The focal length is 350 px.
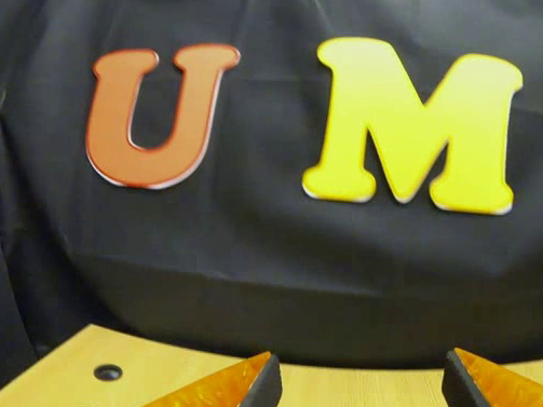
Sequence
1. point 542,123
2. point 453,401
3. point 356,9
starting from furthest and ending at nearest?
1. point 356,9
2. point 542,123
3. point 453,401

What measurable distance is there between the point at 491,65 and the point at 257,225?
474mm

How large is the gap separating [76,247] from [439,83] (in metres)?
0.714

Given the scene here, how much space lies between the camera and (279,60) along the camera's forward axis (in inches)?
20.26

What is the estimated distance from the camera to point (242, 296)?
1.767ft

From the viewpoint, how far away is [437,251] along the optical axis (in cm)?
46.4

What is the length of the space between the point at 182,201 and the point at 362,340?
38.9cm

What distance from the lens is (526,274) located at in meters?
0.440

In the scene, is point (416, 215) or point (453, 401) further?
point (416, 215)

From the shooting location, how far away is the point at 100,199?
0.576 m

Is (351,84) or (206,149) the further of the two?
(206,149)

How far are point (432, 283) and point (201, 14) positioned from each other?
661mm

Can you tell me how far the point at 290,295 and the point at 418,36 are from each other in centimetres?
51.1

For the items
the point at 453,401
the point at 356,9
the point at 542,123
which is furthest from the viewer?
the point at 356,9

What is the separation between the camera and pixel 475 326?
47.5 centimetres

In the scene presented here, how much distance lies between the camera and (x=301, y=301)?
1.695 ft

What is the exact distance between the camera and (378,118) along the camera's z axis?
18.65 inches

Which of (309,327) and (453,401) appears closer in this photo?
(453,401)

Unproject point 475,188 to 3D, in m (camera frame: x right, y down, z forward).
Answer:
(0.298, -0.029, 0.444)

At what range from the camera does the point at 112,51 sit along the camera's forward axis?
568 millimetres

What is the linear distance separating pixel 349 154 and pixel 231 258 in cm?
25.5

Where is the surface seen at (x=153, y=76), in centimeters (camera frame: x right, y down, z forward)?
(-22.2, -25.0, 55.4)

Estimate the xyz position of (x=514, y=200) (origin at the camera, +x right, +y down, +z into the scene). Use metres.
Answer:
(0.367, -0.010, 0.433)
